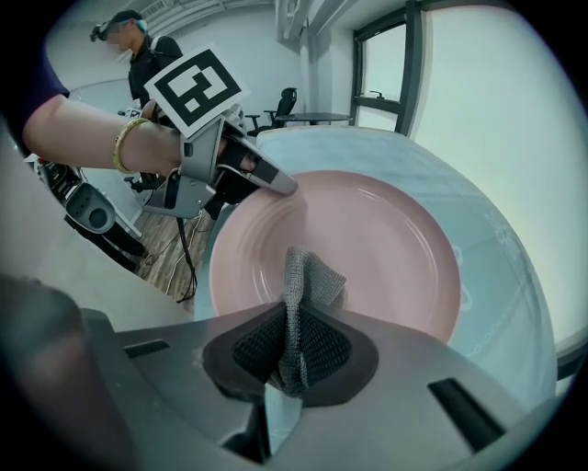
If I'm looking through this camera, how far away is the grey knitted cloth at (303,281)? Answer in a sentence. Relative to the camera, the grey knitted cloth at (303,281) sits at a depth of 4.5 inches.
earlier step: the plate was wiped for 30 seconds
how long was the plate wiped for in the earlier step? it was wiped for 30 seconds.
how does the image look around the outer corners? the corners go dark and black, like a fisheye lens view.
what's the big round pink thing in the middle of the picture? a pink plate
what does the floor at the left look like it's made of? it looks like wood or wood-effect planks.
Find how much deeper pixel (283,112) is than pixel (422,262) in this image. Tell me briefly. Depth-wise, pixel (283,112) exceeds pixel (422,262) by 58.0 inches.
Tell me the distance from the viewpoint to pixel (288,109). Tell me briefly. The camera is separated from pixel (288,109) by 62.4 inches.
distance from camera to pixel (329,319)? Answer in a sentence. Relative to the camera, pixel (329,319) sits at a depth of 2.8 inches.
